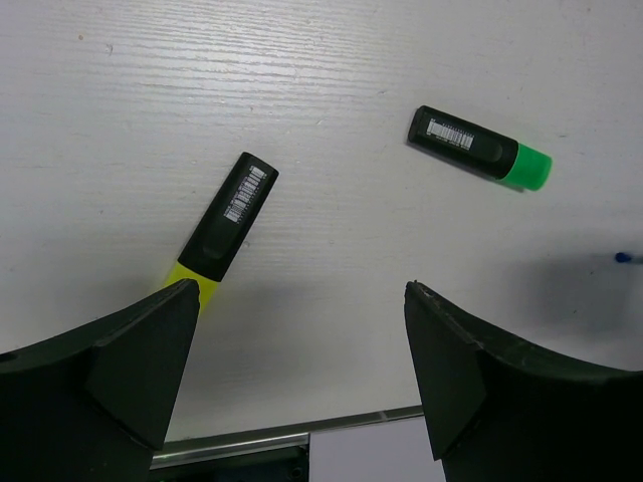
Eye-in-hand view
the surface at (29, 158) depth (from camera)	19.9 centimeters
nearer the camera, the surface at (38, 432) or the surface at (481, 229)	the surface at (38, 432)
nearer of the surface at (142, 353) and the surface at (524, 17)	the surface at (142, 353)
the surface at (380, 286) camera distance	27.2 centimeters
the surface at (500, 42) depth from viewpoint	25.4 centimeters
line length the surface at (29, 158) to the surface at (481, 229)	28.2 centimeters
